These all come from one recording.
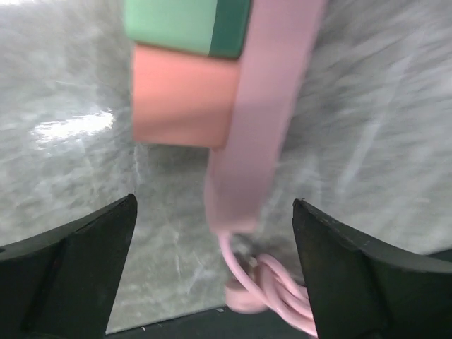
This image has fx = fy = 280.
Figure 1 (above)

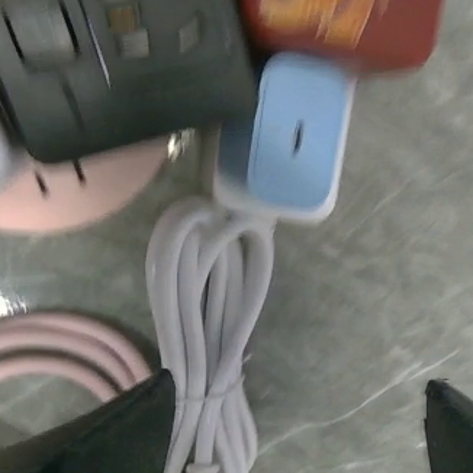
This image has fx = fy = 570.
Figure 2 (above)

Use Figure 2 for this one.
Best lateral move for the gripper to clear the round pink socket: right.
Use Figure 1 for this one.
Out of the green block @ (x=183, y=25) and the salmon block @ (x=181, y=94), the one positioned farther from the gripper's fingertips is the green block.
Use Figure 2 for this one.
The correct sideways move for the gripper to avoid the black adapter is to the right.
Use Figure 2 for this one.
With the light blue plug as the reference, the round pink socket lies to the left in the picture.
